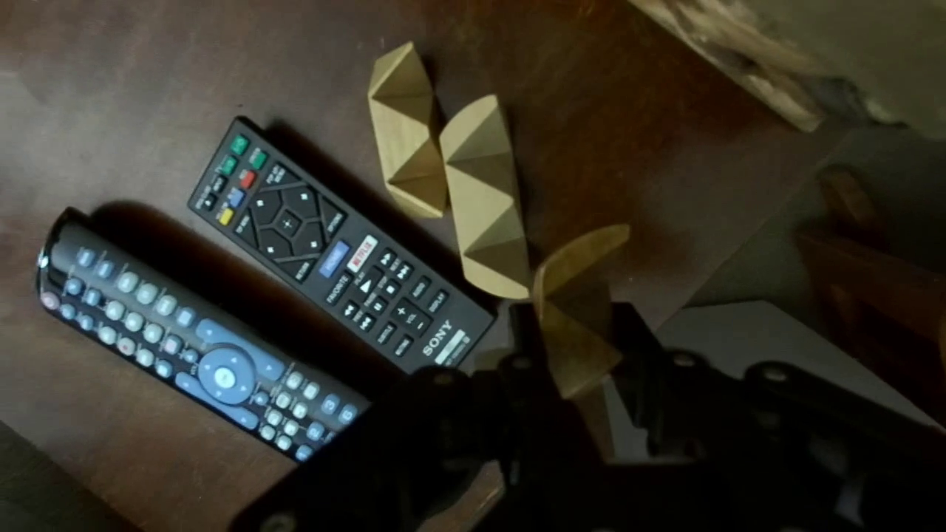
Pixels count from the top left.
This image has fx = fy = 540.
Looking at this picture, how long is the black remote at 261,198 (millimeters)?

roughly 127 mm

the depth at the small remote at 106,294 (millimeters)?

roughly 230 mm

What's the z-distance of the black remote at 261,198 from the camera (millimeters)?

roughly 214 mm

